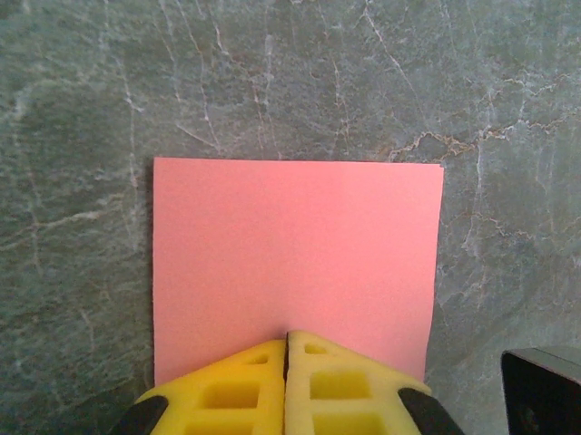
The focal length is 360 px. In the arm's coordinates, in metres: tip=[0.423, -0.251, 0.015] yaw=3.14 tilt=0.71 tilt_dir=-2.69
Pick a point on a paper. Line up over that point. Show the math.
Paper: pixel (269, 248)
Where the gripper would land: (289, 349)
Error right in the image ~ -0.005 m
Error up in the image ~ 0.028 m
Image right, in the arm's axes = (cos(yaw), sin(yaw)) = (cos(3.14), sin(3.14)) = (-1.000, 0.002)
Image up, in the arm's axes = (-sin(yaw), cos(yaw)) = (-0.002, -1.000)
Move = error right * image right + error up * image up = -0.005 * (-1.000, 0.002) + 0.028 * (-0.002, -1.000) = (0.005, -0.028) m
Target = tip + move = (0.423, -0.251) + (0.005, -0.028) = (0.428, -0.279) m
Length of the move = sqrt(0.005**2 + (-0.028)**2) = 0.028 m
Lined up before the move (within 0.02 m)? 0.028 >= 0.02, so no
